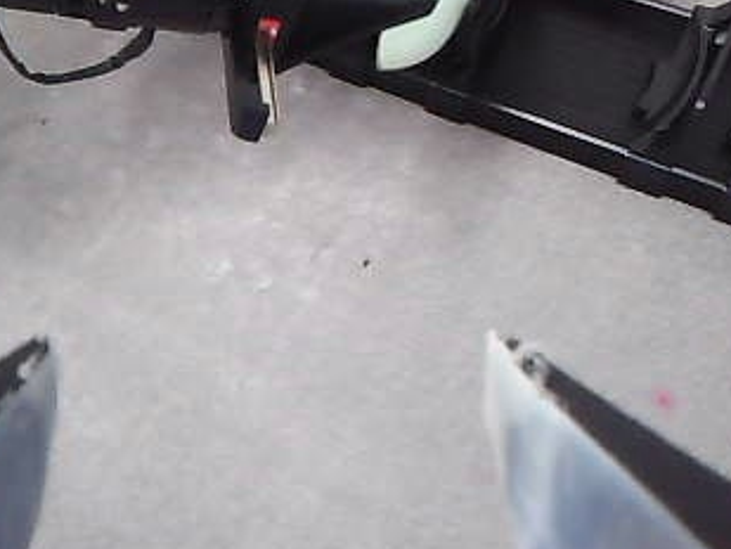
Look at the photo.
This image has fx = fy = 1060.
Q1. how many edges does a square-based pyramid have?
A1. a square-based pyramid has eight edges.

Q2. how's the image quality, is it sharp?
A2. no, it's rather soft and blurry

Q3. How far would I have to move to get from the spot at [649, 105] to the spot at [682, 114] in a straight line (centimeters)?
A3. 1.9 cm

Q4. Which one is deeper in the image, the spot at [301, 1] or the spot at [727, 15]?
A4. The spot at [727, 15]

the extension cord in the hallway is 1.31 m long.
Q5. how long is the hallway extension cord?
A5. 1.31 m

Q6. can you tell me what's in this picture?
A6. two open gripper fingers point over a pale grey, speckled surface, with black equipment along the top that has a pale green curved part and a red-tipped piece.

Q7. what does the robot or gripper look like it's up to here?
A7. hard to tell, maybe approaching some black equipment

